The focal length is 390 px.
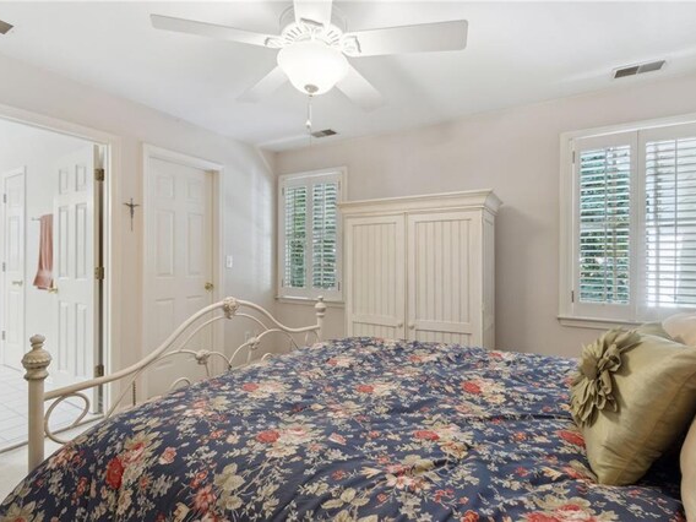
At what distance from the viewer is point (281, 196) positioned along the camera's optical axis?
4457 mm

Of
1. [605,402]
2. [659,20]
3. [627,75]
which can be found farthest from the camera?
[627,75]

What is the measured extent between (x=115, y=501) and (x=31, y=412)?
0.49m

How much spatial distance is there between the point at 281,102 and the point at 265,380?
2.33 m

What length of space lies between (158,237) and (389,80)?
7.53 ft

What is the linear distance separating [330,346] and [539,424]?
4.05 feet

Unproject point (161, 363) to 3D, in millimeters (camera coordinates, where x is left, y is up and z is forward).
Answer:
(1640, -898, 3384)

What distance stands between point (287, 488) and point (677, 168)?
322 centimetres

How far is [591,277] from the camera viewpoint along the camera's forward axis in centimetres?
297

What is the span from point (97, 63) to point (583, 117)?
3467 millimetres

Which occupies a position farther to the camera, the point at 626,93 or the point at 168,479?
the point at 626,93

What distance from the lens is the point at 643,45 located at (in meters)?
2.33

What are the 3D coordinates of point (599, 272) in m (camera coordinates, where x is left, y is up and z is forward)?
(-1.88, -0.09, 2.94)

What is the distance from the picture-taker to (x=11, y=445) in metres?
2.55

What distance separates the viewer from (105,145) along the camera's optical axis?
2910mm

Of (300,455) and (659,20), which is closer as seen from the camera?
(300,455)

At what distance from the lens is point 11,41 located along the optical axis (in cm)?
223

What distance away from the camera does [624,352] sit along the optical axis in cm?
103

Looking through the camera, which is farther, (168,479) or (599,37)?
(599,37)

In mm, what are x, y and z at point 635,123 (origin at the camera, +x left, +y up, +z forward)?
(-2055, 986, 2819)

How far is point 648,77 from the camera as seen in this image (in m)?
2.74

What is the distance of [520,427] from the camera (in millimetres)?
1203

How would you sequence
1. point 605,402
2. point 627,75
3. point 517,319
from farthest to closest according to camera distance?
point 517,319 → point 627,75 → point 605,402
